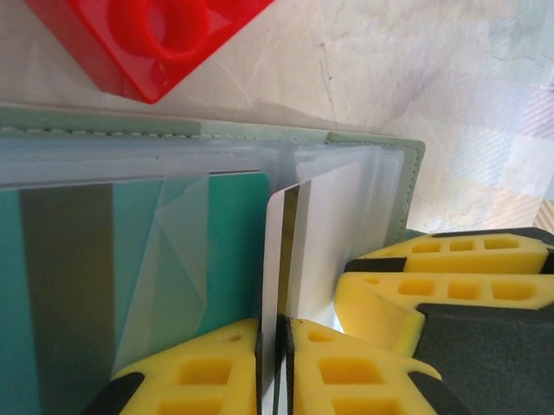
* **the spot at pixel (318, 218) z distance from camera:** 101 millimeters
* **more distant: the spot at pixel (391, 71) or the spot at pixel (235, 332):** the spot at pixel (391, 71)
* **the white card located at (320, 234) distance from lens:** 104 millimeters
* **dist the spot at pixel (332, 48) to the white card located at (320, 234):** 53 millimeters
* **the spot at pixel (391, 71) → the spot at pixel (318, 218) length:** 59 millimeters
* **depth to the spot at pixel (332, 48):** 93 millimeters
